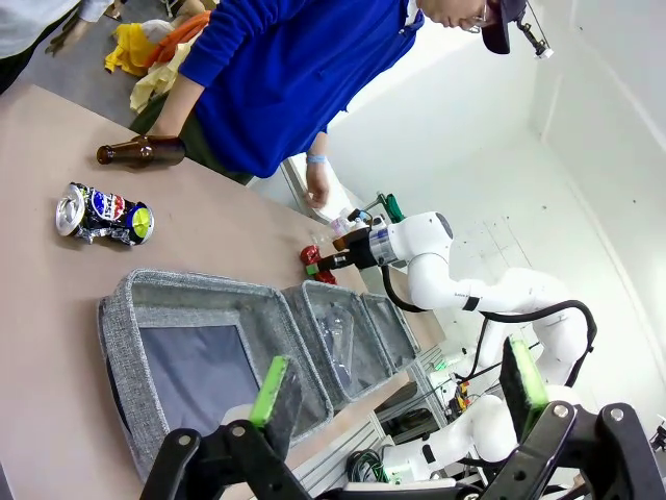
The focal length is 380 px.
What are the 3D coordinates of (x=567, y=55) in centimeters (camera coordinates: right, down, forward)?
(200.3, -171.0, 246.7)

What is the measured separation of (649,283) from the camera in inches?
101.67

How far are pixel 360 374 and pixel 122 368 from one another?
1.973ft

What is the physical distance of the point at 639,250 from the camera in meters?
2.630

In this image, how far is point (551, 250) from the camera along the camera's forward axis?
323.9 cm

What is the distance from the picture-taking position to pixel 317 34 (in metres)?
0.647

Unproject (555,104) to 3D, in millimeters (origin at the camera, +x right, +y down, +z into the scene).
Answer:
(2146, -1463, 3018)

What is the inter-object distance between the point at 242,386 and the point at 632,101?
10.265ft

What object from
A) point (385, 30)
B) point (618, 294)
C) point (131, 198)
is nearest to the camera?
point (131, 198)

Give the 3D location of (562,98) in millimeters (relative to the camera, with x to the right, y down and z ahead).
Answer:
(2138, -1469, 2863)

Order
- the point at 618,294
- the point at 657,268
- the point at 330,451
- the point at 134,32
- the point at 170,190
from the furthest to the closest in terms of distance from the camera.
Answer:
the point at 618,294 > the point at 657,268 > the point at 134,32 > the point at 330,451 > the point at 170,190

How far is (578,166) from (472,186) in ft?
3.769

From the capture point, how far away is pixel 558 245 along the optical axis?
321.9 centimetres

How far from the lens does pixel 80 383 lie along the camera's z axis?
29.4 centimetres

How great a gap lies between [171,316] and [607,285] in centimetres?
372.9

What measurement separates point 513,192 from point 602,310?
4.867ft

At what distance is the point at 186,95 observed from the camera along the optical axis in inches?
24.57

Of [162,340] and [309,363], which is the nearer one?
[162,340]

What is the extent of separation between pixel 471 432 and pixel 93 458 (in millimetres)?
936

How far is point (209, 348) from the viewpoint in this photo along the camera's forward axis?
1.602 ft

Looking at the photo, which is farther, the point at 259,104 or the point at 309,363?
the point at 259,104

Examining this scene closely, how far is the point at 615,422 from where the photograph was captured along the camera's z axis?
0.251 ft

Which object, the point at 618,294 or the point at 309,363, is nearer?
the point at 309,363
